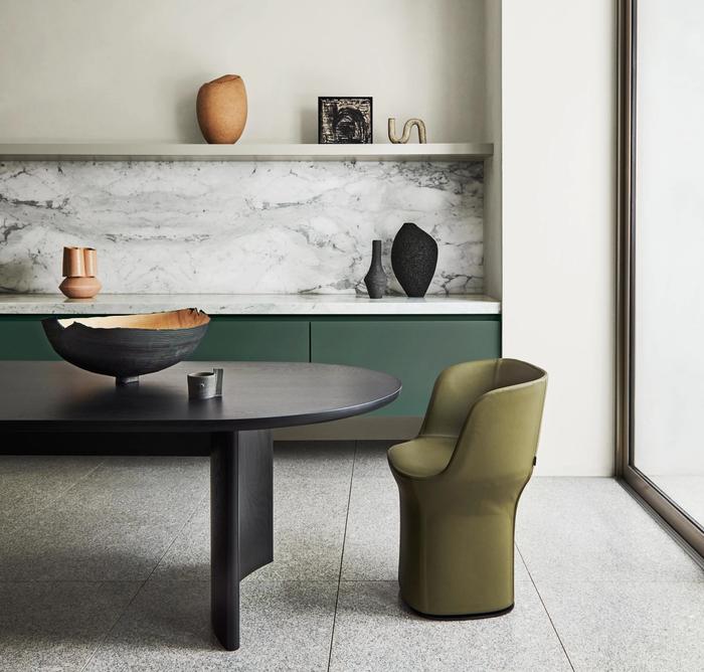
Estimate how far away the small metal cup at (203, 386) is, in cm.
204.7
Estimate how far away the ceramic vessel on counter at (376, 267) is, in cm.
418.8
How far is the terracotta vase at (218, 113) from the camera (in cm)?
423.4
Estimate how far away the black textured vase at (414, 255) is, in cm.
427.7
